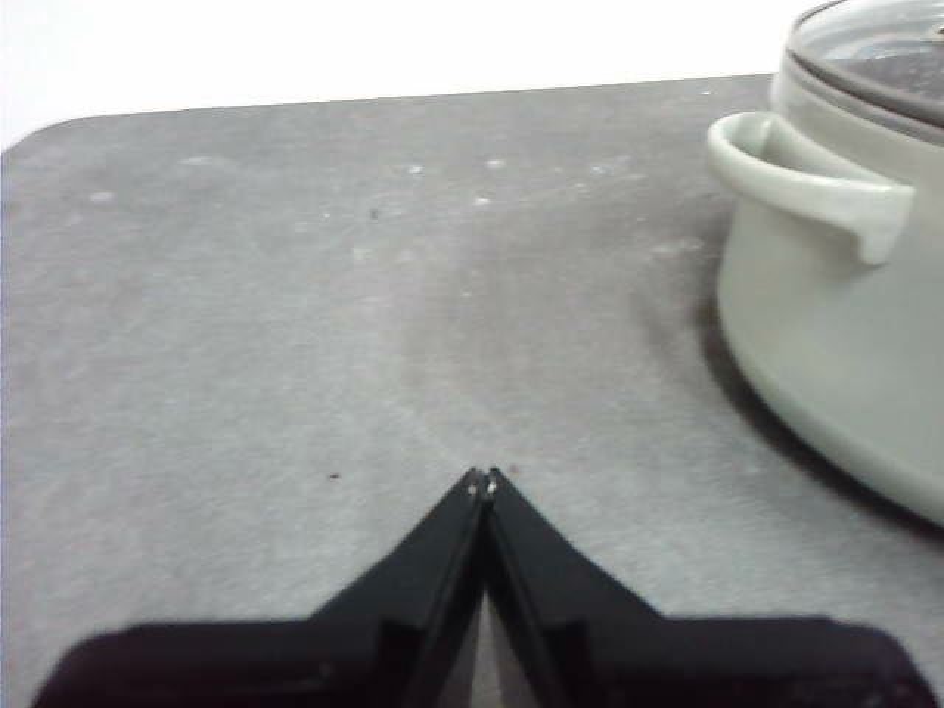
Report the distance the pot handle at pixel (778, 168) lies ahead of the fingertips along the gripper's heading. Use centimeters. approximately 8.6 centimeters
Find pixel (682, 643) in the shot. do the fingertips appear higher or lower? higher
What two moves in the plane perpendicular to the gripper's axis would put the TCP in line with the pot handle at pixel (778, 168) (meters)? 0.085 meters right, 0.054 meters up
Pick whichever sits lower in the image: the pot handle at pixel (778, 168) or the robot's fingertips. the robot's fingertips
